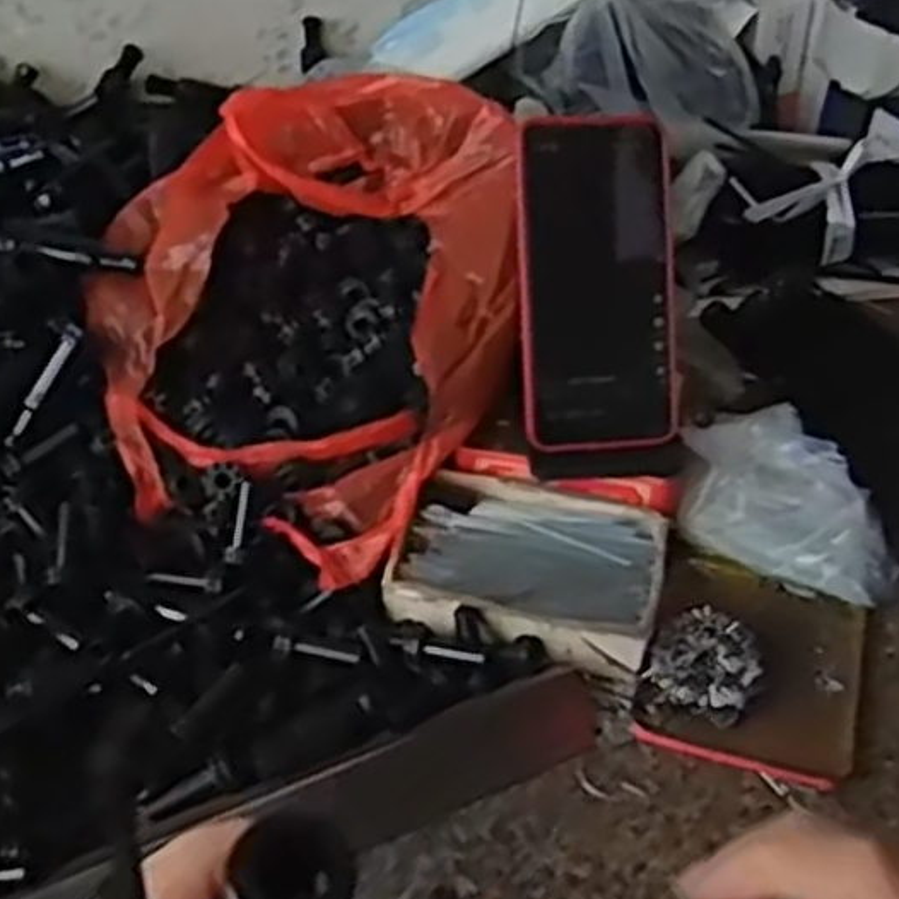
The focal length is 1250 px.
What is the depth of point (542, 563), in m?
0.593
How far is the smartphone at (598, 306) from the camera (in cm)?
62.1
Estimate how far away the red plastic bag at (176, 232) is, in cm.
65.4
